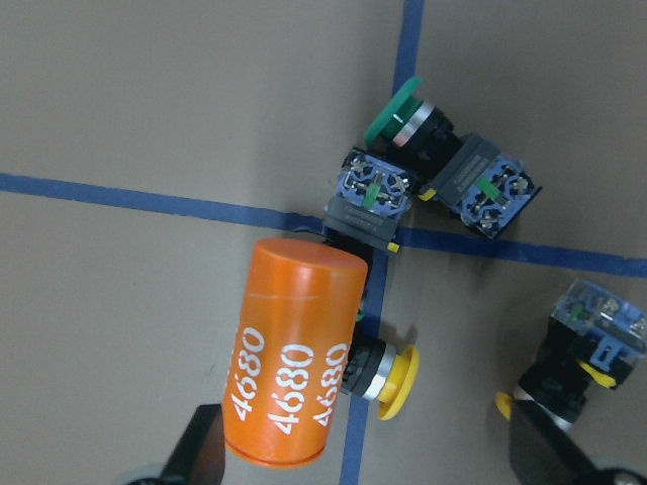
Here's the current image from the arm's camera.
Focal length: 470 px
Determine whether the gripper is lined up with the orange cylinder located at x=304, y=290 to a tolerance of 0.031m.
no

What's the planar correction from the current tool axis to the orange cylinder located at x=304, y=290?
Shift 20mm left and 39mm up.

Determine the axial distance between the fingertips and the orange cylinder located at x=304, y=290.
Roughly 14mm ahead of the tips.

